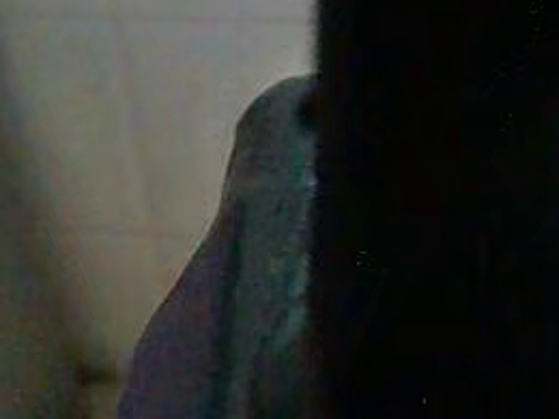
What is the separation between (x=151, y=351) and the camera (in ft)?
0.225

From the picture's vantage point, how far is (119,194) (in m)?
0.803

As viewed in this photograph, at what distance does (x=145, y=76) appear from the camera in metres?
0.712

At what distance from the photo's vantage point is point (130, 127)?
2.464 ft

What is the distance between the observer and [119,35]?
0.691 metres
